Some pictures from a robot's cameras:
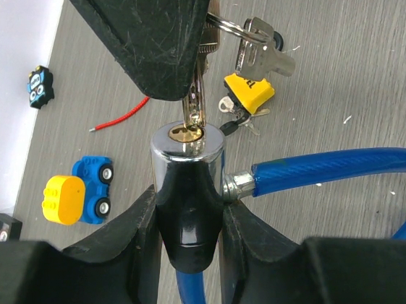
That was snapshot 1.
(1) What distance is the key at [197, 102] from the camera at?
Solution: 9.6 centimeters
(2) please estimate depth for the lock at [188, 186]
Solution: 9.7 centimeters
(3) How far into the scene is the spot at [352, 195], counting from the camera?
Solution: 28.8 centimeters
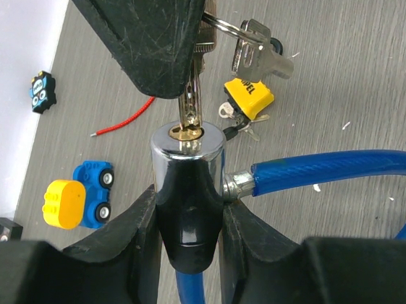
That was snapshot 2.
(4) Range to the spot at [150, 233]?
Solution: 9.4 centimeters
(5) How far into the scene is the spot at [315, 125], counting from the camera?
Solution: 31.7 centimeters
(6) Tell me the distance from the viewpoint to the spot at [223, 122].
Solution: 37.2 centimeters
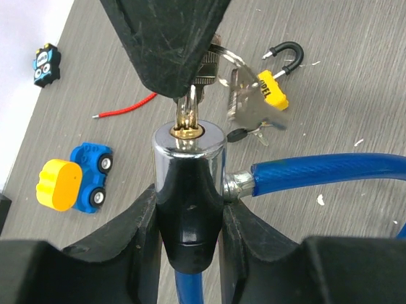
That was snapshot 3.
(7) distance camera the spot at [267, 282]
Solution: 4.8 centimeters
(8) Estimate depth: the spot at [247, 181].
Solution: 11.5 centimeters
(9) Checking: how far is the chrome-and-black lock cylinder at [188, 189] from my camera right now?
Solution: 9.9 centimeters
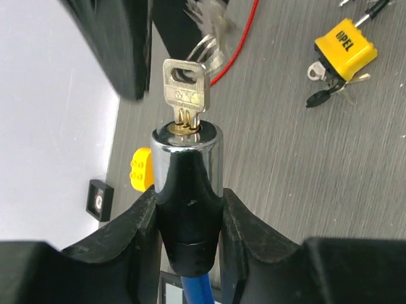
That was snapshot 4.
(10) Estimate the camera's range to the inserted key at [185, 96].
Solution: 10.0 centimeters
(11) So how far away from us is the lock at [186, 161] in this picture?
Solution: 9.6 centimeters
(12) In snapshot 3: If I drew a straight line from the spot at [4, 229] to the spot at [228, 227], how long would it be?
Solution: 57.7 centimeters
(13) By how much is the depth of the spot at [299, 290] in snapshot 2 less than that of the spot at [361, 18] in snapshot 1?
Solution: 26.6 centimeters
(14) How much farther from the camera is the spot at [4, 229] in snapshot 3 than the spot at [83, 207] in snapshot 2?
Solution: 11.5 centimeters
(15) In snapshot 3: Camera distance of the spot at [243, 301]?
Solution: 6.3 centimeters
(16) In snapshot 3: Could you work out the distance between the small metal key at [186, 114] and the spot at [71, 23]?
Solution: 55.8 centimeters
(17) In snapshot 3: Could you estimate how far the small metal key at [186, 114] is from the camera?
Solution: 9.8 centimeters
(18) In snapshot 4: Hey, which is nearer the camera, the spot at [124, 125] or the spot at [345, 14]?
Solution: the spot at [345, 14]
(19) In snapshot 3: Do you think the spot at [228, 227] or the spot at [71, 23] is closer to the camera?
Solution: the spot at [228, 227]
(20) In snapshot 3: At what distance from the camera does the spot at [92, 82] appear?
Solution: 49.7 centimeters
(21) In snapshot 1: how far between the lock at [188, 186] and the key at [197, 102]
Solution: 2.6 centimeters
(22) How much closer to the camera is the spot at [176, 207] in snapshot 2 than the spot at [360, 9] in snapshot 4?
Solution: 19.9 centimeters
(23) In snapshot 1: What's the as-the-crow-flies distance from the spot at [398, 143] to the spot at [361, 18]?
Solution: 12.7 centimeters
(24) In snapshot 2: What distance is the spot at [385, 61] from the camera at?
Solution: 29.4 centimeters
